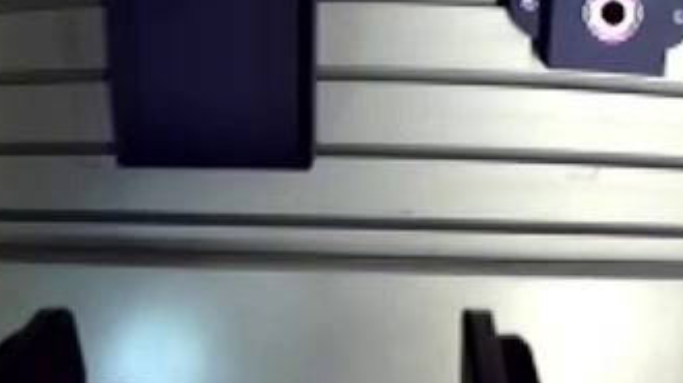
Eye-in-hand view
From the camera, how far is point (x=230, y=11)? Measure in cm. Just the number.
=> 47.6
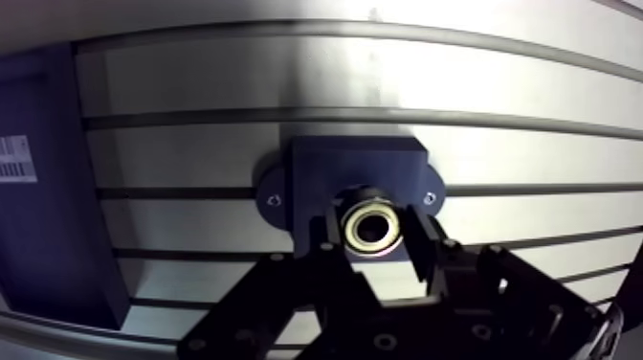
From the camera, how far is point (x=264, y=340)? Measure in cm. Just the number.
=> 10.7
